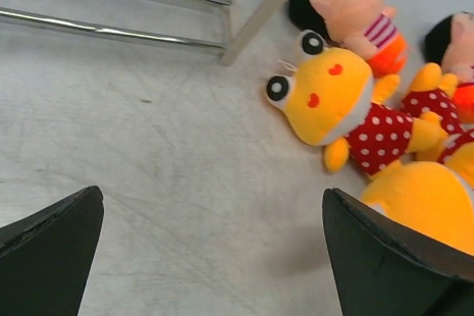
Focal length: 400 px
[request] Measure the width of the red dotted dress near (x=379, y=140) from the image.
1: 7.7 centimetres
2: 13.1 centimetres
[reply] 1
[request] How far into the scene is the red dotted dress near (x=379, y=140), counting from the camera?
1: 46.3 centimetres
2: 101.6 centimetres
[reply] 1
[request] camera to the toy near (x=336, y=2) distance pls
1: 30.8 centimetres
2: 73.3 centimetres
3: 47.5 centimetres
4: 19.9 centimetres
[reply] 3
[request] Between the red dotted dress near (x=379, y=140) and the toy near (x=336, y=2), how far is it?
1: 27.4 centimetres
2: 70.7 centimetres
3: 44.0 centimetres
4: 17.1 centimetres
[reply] 4
